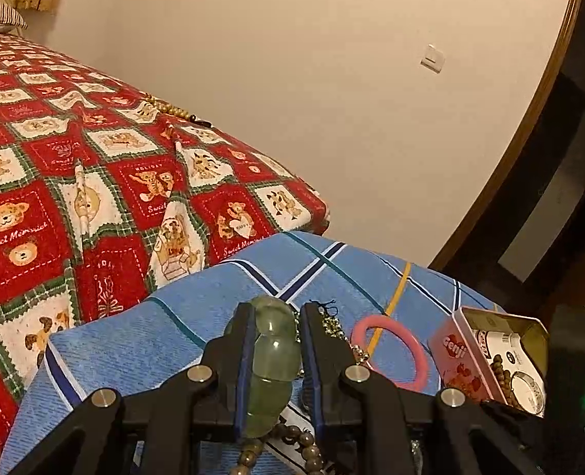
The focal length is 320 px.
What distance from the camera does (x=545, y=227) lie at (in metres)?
2.320

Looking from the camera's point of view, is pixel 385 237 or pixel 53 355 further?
pixel 385 237

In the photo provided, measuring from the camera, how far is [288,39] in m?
1.185

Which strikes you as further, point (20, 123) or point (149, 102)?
point (149, 102)

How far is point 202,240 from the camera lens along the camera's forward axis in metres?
0.266

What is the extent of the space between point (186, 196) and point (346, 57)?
45.50 inches

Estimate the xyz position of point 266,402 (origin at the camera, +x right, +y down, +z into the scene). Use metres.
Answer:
(-0.009, 0.063, 0.109)

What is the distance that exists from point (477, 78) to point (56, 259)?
138.1 centimetres

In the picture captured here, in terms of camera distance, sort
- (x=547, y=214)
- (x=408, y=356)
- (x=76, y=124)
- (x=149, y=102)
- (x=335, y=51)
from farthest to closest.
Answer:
(x=547, y=214)
(x=335, y=51)
(x=149, y=102)
(x=76, y=124)
(x=408, y=356)

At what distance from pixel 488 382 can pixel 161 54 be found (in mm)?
1844

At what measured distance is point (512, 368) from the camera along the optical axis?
0.939ft

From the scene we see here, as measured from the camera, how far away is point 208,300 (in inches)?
7.48

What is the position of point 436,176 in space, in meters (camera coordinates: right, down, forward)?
(0.599, -0.248, 1.201)

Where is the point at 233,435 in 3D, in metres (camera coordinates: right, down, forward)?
(-0.014, 0.048, 0.065)

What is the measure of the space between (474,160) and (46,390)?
4.552ft

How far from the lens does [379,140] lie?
1.233 meters

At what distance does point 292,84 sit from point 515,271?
2.809m

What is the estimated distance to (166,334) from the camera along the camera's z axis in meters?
0.149

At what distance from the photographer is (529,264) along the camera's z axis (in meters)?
2.515

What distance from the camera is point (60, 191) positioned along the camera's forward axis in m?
0.199

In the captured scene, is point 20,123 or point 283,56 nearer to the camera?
point 20,123

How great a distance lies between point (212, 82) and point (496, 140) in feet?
4.322

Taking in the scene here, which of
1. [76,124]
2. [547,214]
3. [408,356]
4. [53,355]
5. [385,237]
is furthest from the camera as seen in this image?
[547,214]
